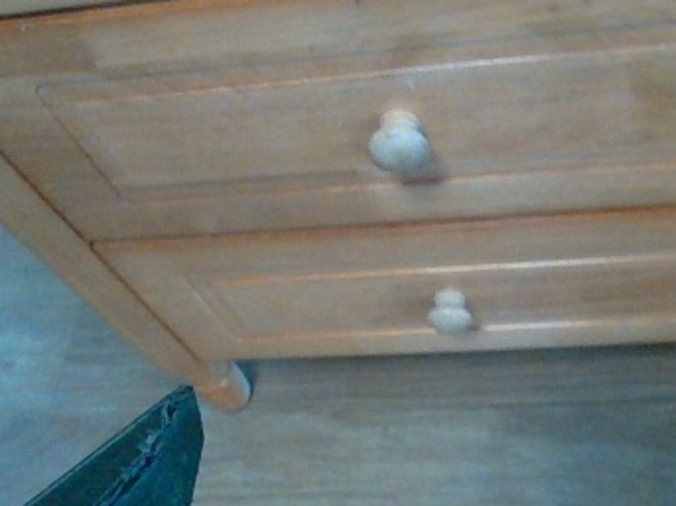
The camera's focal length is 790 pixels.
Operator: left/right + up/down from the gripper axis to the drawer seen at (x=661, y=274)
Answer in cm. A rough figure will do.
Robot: 11 centimetres to the right and 16 centimetres down
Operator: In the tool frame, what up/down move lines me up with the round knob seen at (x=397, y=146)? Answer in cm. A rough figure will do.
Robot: 6 centimetres down
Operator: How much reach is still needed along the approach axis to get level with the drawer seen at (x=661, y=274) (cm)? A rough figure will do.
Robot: 27 centimetres
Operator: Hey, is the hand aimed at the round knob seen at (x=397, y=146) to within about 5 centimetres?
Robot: No
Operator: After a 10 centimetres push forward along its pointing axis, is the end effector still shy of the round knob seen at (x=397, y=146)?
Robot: Yes
